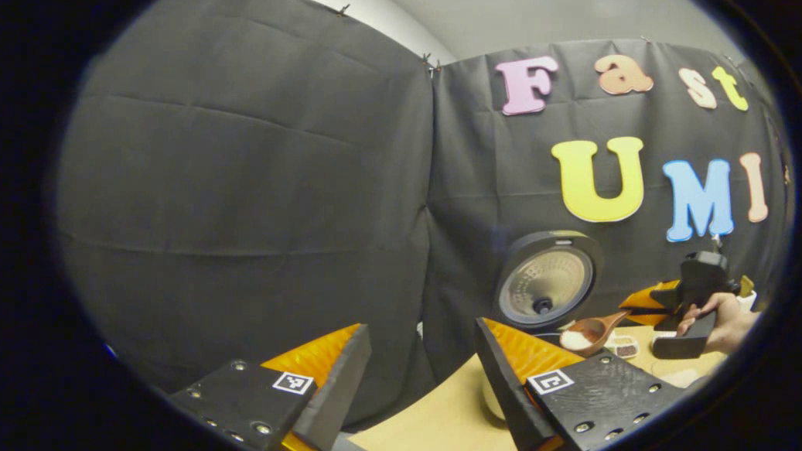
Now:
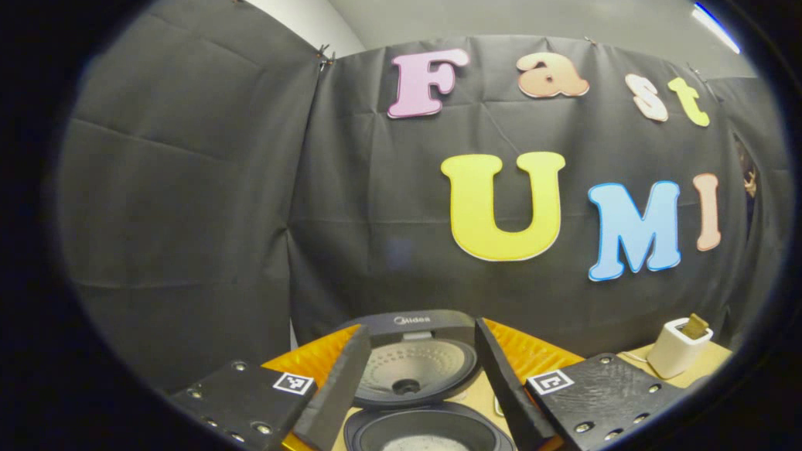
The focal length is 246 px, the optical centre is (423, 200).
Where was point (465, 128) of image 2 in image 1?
[565, 121]
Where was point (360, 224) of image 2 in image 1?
[493, 198]
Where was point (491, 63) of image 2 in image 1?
[575, 67]
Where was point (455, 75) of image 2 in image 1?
[549, 79]
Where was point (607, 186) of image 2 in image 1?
[676, 163]
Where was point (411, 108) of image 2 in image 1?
[520, 107]
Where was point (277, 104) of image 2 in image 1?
[406, 105]
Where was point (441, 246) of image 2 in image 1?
[555, 211]
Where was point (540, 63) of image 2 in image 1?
[613, 64]
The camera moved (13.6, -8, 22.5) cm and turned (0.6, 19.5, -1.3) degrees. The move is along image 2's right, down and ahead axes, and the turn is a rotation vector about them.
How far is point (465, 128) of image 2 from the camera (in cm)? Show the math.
In image 1: (565, 121)
Lens distortion: too large to triangulate
Depth ≈ 72.5 cm
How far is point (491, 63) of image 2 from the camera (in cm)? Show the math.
In image 1: (575, 67)
Lens distortion: too large to triangulate
Depth ≈ 76.5 cm
